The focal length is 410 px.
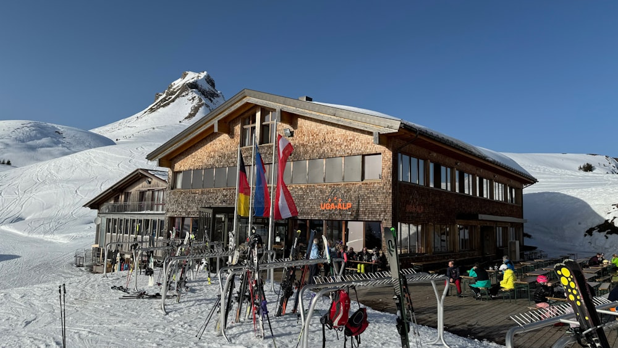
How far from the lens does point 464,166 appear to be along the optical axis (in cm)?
2247

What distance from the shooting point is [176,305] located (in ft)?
36.3

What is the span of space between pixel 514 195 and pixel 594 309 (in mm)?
30320

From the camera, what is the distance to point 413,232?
18.4 m

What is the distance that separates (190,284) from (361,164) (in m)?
8.49

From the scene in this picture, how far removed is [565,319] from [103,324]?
30.3 ft

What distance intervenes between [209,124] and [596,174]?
62.7 m

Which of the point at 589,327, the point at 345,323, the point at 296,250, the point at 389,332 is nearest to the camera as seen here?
the point at 589,327

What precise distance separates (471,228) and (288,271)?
16.7m

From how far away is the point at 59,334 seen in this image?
8.58 meters

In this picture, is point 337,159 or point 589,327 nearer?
point 589,327

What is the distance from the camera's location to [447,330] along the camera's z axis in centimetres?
866

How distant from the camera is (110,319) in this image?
383 inches

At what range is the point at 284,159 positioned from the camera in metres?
15.6

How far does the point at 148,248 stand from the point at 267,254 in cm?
372

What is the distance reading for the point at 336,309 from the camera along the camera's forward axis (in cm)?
580

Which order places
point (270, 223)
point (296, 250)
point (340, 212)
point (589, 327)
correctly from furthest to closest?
1. point (340, 212)
2. point (270, 223)
3. point (296, 250)
4. point (589, 327)

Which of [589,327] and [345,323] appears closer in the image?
[589,327]

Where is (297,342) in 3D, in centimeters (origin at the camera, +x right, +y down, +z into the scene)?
(-20, 297, 725)

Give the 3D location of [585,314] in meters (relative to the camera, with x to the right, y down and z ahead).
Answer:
(2.22, 1.13, 3.31)

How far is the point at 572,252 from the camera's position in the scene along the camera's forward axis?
1215 inches

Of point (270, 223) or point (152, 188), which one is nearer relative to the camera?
point (270, 223)

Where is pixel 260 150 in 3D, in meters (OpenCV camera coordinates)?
(-2.57, -1.24, 21.81)
